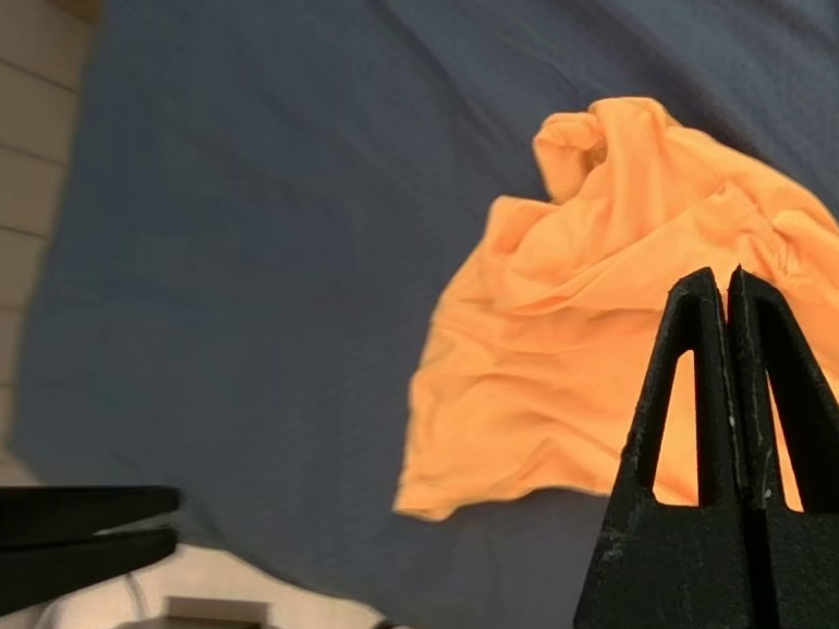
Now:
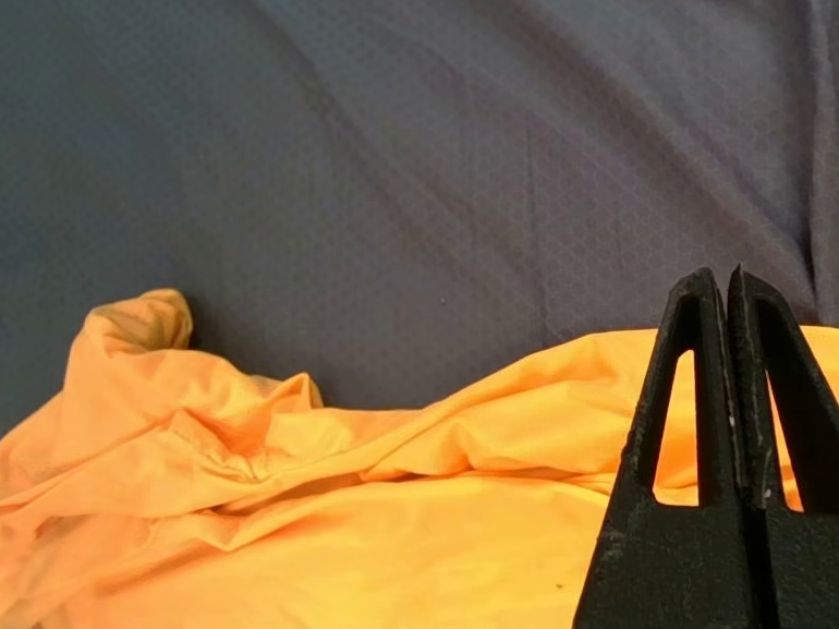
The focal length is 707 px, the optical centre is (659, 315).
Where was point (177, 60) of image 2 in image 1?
[327, 64]
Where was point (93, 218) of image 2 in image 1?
[240, 193]
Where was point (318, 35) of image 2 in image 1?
[453, 48]
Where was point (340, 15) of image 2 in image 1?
[473, 33]
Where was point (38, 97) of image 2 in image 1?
[202, 90]
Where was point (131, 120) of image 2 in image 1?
[281, 112]
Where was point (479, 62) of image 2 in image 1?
[593, 77]
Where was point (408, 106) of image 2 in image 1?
[527, 110]
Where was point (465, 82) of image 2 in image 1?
[579, 92]
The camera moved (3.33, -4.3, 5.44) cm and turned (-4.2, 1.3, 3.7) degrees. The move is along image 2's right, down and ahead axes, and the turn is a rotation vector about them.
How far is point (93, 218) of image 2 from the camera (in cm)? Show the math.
Same point in image 1: (240, 193)
Lens distortion: small
Corrected for the turn = (240, 193) rotated by (4.2, -1.3, -3.7) degrees = (203, 166)
Shift in x = 203 - 93 = 110 px
Pixels from centre = 203 - 659 = -456 px
Depth = (focal length · move right - pixels from centre · move ahead) / shift = (707 · 3.33 - (-456) · 5.44) / 110 = (2354.31 - (-2480.64)) / 110 = 4834.95 / 110 = 44.0 cm
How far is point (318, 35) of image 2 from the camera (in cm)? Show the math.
Same point in image 1: (453, 48)
Lens distortion: small
Corrected for the turn = (453, 48) rotated by (4.2, -1.3, -3.7) degrees = (410, 0)
Shift in x = 410 - 318 = 92 px
Pixels from centre = 410 - 659 = -249 px
Depth = (focal length · move right - pixels from centre · move ahead) / shift = (707 · 3.33 - (-249) · 5.44) / 92 = (2354.31 - (-1354.56)) / 92 = 3708.87 / 92 = 40.3 cm
